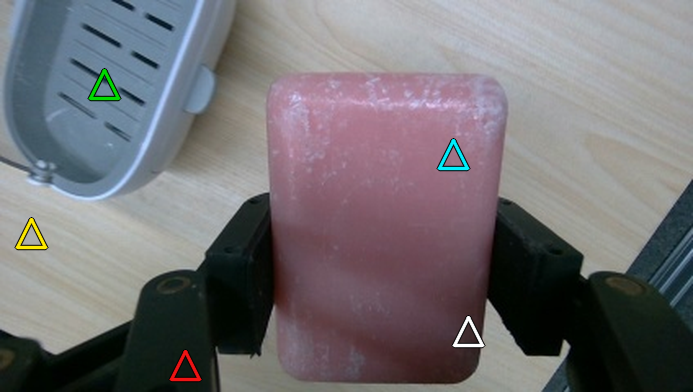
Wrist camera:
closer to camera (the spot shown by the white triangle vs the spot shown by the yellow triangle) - The spot shown by the white triangle
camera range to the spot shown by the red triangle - 4.8 centimeters
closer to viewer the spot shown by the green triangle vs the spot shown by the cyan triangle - The spot shown by the cyan triangle
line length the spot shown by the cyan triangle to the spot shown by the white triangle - 3.7 centimeters
